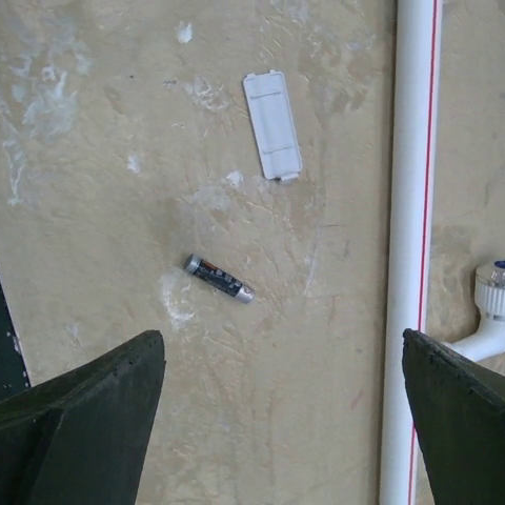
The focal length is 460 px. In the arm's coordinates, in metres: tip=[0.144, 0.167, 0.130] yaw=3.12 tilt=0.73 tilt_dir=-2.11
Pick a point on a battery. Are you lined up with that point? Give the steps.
Battery: pixel (201, 268)
Spot straight below the gripper: (201, 269)
Offset right in the image ≈ 0.000 m
Offset up in the image ≈ 0.000 m
Image right, in the arm's axes = (cos(yaw), sin(yaw)) = (cos(3.12), sin(3.12)) = (-1.000, 0.022)
Image up, in the arm's axes = (-sin(yaw), cos(yaw)) = (-0.022, -1.000)
Move = offset right × image right + offset up × image up = 0.000 × (-1.000, 0.022) + 0.000 × (-0.022, -1.000) = (0.000, 0.000) m
Goal = tip + move = (0.144, 0.167) + (0.000, 0.000) = (0.144, 0.167) m
Distance to move = √(0.000² + 0.000²) = 0.000 m
Lined up (within 0.02 m)? 0.000 < 0.02, so yes
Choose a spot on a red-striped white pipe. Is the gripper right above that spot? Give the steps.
Red-striped white pipe: pixel (419, 28)
Spot straight below the gripper: (201, 269)
Offset right in the image ≈ 0.122 m
Offset up in the image ≈ 0.132 m
Image right, in the arm's axes = (cos(yaw), sin(yaw)) = (cos(3.12), sin(3.12)) = (-1.000, 0.022)
Image up, in the arm's axes = (-sin(yaw), cos(yaw)) = (-0.022, -1.000)
Move = offset right × image right + offset up × image up = 0.122 × (-1.000, 0.022) + 0.132 × (-0.022, -1.000) = (-0.125, -0.129) m
Goal = tip + move = (0.144, 0.167) + (-0.125, -0.129) = (0.019, 0.038) m
Distance to move = √((-0.125)² + (-0.129)²) = 0.180 m
Lined up (within 0.02 m)? 0.180 ≥ 0.02, so no
